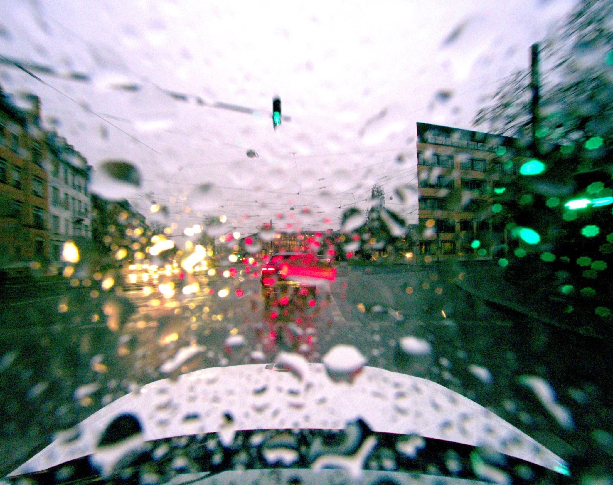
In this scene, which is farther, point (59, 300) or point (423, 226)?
point (423, 226)

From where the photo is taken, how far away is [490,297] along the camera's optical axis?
31.0 ft

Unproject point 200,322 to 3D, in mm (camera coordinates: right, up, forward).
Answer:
(-2381, -1771, 6105)

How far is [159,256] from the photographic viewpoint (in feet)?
96.5

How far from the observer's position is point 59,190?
34.8 m

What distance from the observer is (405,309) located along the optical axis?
25.7ft

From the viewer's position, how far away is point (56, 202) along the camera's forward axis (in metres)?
34.3

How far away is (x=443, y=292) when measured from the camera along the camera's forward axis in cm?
1139

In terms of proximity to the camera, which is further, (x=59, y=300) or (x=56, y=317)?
(x=59, y=300)

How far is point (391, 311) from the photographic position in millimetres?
7498

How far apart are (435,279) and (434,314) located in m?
10.2

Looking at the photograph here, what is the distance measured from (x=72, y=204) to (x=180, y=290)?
40348 millimetres

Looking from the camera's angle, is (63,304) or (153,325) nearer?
(153,325)

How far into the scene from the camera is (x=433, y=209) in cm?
4729

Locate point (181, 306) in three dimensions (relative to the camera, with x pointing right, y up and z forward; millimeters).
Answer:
(-3711, -1880, 8096)

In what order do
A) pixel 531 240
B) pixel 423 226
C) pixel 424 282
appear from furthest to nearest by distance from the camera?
pixel 423 226
pixel 424 282
pixel 531 240

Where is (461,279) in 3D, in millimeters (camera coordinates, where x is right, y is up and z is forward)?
(7767, -1872, 15009)

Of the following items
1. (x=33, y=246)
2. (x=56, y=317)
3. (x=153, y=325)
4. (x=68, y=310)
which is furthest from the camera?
(x=33, y=246)

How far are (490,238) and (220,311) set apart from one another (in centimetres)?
5603

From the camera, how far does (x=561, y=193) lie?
7.21 metres

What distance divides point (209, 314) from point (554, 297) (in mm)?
9396

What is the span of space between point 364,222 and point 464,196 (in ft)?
62.6

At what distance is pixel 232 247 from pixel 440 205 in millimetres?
34316
